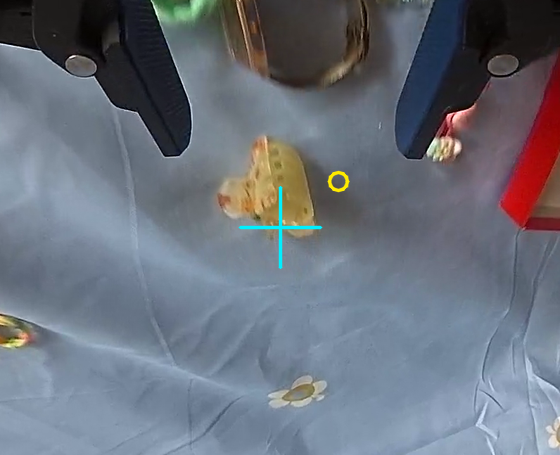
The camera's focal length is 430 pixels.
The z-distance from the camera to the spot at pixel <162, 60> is 3.6 inches.
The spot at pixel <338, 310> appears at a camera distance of 10.4 inches.
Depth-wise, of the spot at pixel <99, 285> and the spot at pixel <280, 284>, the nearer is the spot at pixel <99, 285>.
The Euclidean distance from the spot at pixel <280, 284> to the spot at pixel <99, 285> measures 3.7 inches.
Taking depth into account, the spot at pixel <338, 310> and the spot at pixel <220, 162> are 5.0 inches apart.
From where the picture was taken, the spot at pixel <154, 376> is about 9.8 inches away.
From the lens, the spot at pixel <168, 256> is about 7.8 inches away.
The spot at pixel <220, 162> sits 7.3 inches from the camera.
